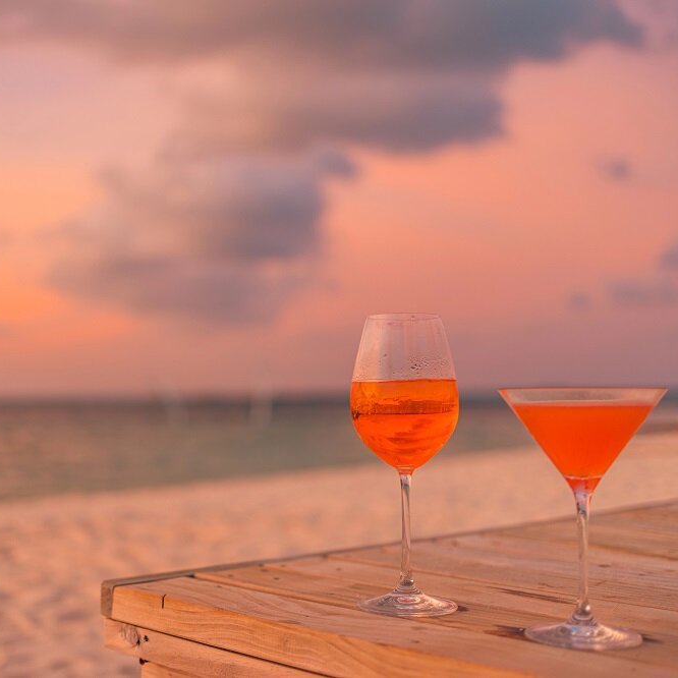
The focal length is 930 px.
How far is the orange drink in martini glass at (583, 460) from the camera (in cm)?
113.9
